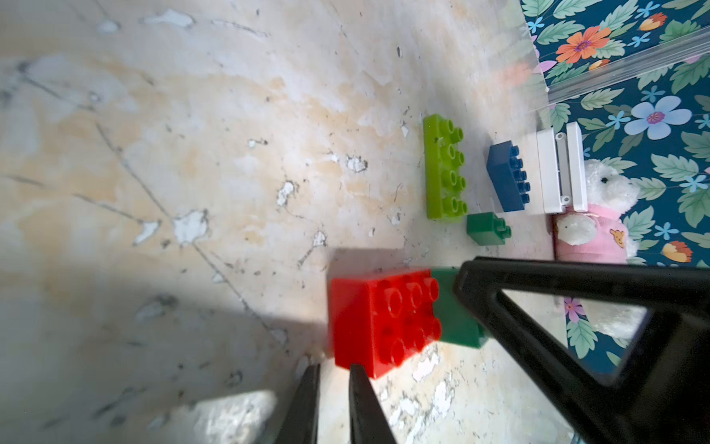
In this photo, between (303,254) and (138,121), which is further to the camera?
(303,254)

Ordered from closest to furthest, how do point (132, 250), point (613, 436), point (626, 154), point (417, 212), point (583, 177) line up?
1. point (132, 250)
2. point (613, 436)
3. point (417, 212)
4. point (583, 177)
5. point (626, 154)

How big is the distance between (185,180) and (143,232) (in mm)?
17

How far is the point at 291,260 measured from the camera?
0.312ft

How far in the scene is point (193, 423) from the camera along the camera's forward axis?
67mm

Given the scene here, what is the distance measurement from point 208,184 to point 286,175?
2.8cm

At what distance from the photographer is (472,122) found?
0.257m

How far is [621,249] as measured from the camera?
516mm

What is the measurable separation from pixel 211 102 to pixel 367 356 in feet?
0.307

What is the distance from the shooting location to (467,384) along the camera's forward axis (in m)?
0.196

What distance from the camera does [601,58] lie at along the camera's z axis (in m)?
0.653

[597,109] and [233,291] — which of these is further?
[597,109]

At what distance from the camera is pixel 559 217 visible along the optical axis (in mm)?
527

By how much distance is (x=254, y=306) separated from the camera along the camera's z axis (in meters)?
0.083

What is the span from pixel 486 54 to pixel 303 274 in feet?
1.108

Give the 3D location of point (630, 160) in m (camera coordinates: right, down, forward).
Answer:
(0.615, -0.127, 0.646)

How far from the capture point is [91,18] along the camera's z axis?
6.1 centimetres

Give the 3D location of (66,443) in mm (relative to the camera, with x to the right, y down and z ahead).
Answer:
(-60, 43, 50)

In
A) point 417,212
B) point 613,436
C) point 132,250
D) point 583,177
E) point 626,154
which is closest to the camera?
point 132,250

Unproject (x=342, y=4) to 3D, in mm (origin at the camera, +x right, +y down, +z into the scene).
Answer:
(-7, -99, 131)

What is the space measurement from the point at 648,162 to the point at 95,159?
2.970 feet

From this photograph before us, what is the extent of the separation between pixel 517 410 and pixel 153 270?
34.4 cm
